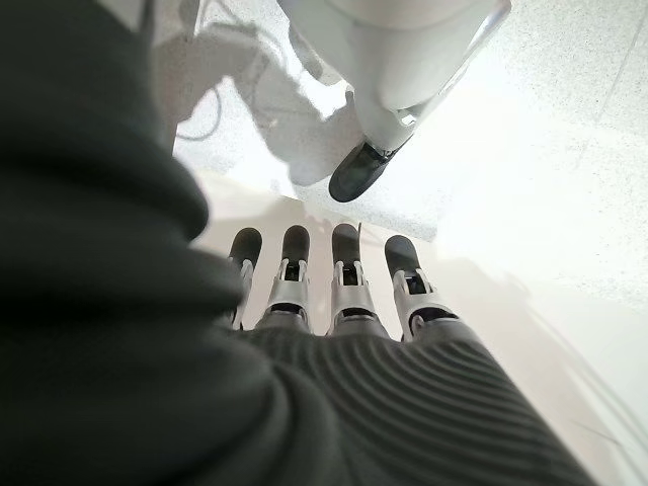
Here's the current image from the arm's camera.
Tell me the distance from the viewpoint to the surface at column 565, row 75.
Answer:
45.4 centimetres
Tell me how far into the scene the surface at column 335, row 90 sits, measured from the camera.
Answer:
47.8 centimetres
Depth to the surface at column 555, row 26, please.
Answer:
44.0 centimetres
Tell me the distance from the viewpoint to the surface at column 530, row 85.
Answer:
46.8 centimetres
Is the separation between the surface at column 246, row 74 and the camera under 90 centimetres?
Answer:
yes
